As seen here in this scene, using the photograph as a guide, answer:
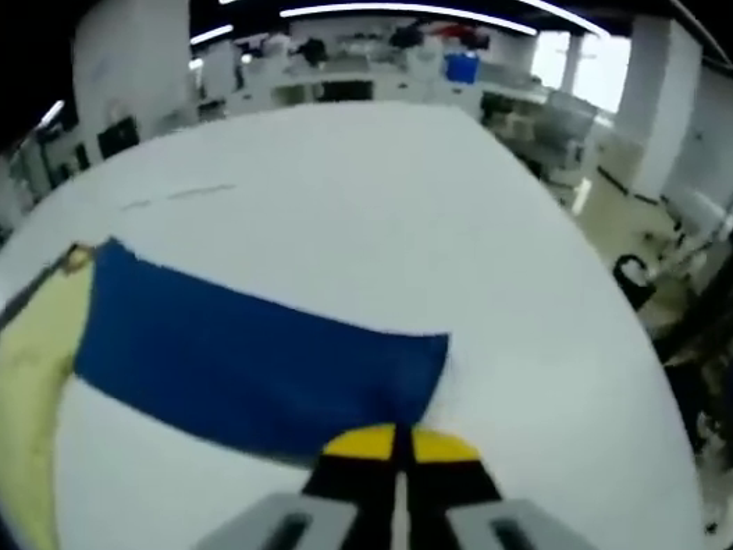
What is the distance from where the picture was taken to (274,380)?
0.150 meters

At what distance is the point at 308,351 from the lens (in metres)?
0.164

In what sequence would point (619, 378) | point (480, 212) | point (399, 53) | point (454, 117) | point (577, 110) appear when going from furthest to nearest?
point (399, 53)
point (577, 110)
point (454, 117)
point (480, 212)
point (619, 378)

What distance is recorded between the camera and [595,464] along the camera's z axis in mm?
105

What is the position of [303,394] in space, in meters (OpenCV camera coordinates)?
(-0.033, 0.061, 0.139)

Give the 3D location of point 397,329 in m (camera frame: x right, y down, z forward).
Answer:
(0.020, 0.036, 0.191)

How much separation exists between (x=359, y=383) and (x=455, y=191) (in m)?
0.279

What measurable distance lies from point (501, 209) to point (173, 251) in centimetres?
37.4

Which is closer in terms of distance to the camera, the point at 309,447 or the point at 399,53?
the point at 309,447

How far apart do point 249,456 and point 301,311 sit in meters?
0.102

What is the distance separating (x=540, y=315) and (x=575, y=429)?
9.4cm

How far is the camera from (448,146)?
1.557 feet

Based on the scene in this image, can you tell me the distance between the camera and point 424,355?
0.510 feet

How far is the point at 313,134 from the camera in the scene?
0.542 meters

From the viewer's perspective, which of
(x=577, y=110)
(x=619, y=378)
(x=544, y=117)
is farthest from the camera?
(x=544, y=117)

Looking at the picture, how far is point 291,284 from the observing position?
0.737 ft

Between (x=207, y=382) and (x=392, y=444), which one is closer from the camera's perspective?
(x=392, y=444)

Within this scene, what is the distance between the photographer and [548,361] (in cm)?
16.4

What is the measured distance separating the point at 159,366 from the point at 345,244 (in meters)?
0.187

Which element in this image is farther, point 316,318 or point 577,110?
point 577,110

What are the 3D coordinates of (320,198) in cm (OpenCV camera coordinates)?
(-5.4, -8.8, 32.7)

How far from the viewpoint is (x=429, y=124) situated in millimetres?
594

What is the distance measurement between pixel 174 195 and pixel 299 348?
1.252 feet
